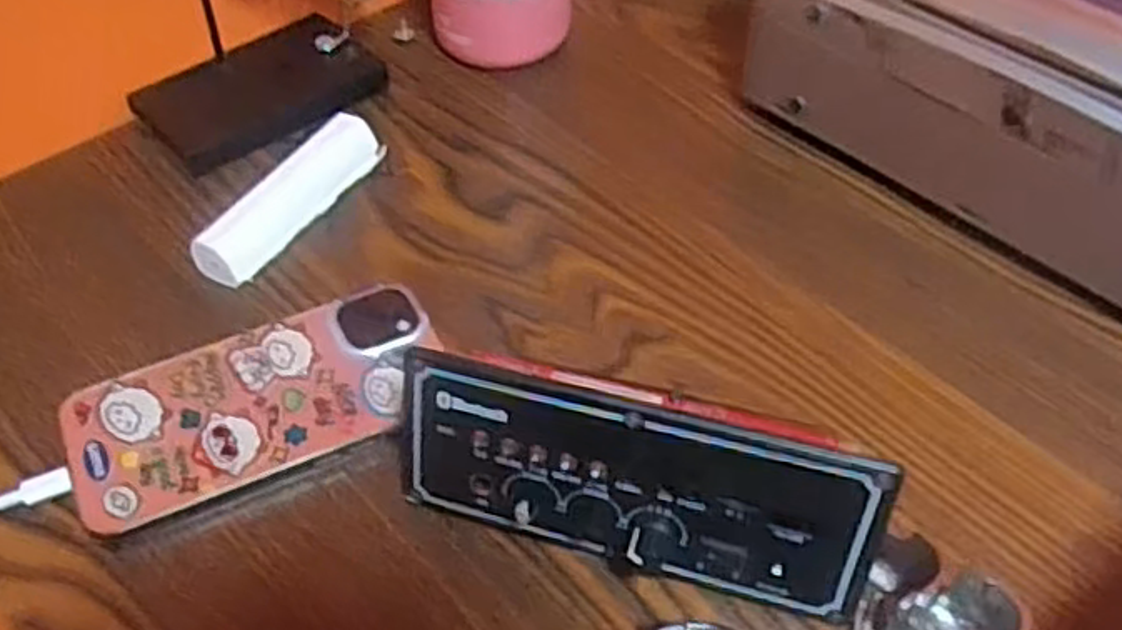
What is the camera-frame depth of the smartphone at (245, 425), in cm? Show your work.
Opposite edges: (68, 475), (437, 343)
True span across the line of sight ≈ 14.7 cm
Span in the image = √((437 − 68)² + (475 − 343)²) = 392 px
Focal length ≈ 1030 px
Distance from the camera = focal length × true span / span in the image = 1030 × 14.7 / 392 = 38.6 cm
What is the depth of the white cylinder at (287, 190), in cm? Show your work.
Opposite edges: (203, 275), (372, 128)
True span across the line of sight ≈ 9.9 cm
Span in the image = √((372 − 203)² + (275 − 128)²) = 224 px
Distance from the camera = focal length × true span / span in the image = 1030 × 9.9 / 224 = 45.5 cm
